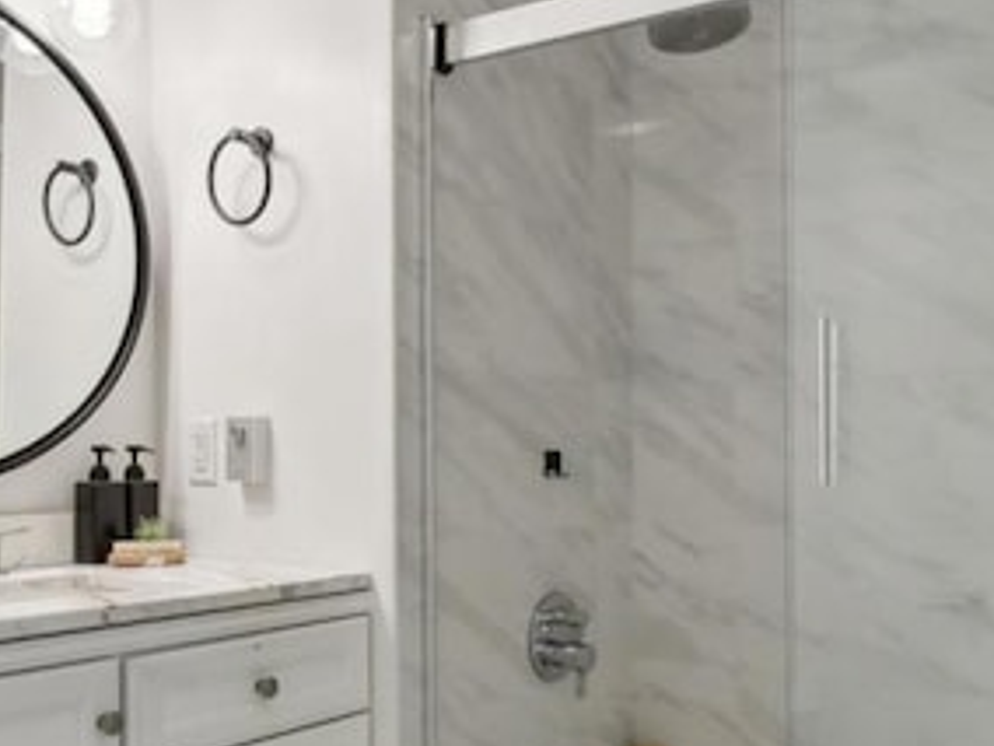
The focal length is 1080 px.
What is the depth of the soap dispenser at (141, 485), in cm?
212.5
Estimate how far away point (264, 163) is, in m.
2.070
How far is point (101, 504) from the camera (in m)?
2.078
